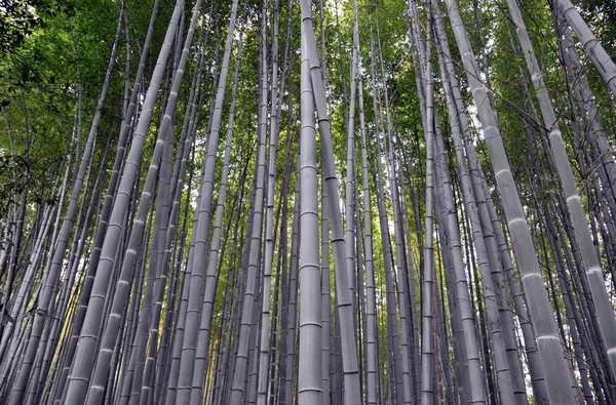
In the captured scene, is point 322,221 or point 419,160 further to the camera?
point 419,160

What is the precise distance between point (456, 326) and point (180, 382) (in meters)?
2.65

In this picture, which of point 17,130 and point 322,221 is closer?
point 322,221

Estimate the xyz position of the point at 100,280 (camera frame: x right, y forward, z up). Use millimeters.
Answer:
(-964, 2094, -362)

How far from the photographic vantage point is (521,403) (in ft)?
8.96

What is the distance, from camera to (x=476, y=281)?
532 cm

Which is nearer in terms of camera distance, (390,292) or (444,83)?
(444,83)

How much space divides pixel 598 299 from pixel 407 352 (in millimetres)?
2728

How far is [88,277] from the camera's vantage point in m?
2.84

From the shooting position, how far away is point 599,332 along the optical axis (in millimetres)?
3982

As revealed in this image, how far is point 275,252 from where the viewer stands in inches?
318

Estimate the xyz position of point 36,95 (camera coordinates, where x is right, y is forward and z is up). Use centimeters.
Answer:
(-294, 489, 116)

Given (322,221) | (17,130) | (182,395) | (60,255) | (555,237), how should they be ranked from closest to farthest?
(182,395)
(60,255)
(322,221)
(555,237)
(17,130)

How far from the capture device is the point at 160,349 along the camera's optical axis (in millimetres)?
4770

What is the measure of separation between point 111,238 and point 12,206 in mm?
3669

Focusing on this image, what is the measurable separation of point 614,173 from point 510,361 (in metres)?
1.27

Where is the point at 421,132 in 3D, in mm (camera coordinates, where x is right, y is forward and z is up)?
(1672, 6652, 1029)

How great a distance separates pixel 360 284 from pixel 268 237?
6.62ft

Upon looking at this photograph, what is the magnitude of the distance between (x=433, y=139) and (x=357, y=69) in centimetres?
187

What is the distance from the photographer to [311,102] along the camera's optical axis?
1776 millimetres

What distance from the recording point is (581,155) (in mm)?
2260

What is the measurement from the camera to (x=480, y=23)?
3764mm

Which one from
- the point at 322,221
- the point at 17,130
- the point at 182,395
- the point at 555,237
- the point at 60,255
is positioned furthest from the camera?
the point at 17,130
